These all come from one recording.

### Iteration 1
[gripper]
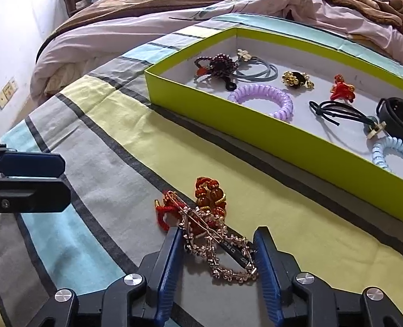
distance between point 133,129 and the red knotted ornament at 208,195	9.6 cm.
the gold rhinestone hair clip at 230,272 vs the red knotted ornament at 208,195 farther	The red knotted ornament.

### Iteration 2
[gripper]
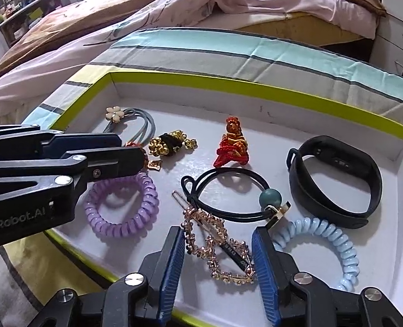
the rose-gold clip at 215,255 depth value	12.5 cm.
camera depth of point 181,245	10.7 cm.
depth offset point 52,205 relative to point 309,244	-4.4 cm.
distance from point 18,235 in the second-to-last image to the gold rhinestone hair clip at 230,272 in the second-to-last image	15.6 cm.
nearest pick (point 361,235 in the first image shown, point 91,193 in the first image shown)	Point 361,235 in the first image shown.
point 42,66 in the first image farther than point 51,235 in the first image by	44.6 cm.
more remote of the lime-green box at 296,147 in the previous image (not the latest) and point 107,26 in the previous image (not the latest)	Point 107,26 in the previous image (not the latest).
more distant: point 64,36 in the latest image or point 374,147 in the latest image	Point 64,36 in the latest image.
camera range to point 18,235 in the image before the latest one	13.5 cm.
